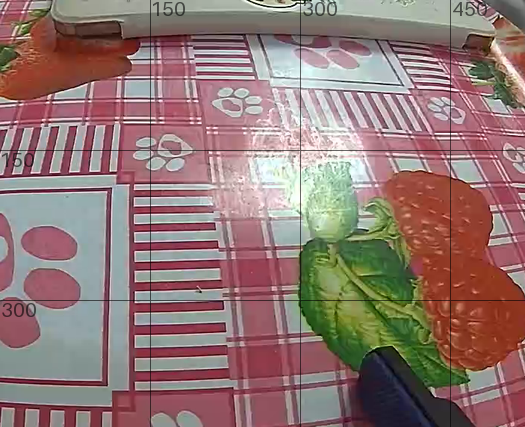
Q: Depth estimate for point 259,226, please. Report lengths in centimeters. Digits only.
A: 13.6
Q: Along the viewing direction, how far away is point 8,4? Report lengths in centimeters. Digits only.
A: 19.2
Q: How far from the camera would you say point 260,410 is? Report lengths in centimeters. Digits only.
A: 10.5
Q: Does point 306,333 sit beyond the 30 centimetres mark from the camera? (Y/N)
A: N
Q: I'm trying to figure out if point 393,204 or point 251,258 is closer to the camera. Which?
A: point 251,258
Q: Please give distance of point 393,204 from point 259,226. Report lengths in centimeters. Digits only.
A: 4.8
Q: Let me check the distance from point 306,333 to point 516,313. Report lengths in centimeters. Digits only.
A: 7.4
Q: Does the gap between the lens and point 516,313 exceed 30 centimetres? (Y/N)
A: N
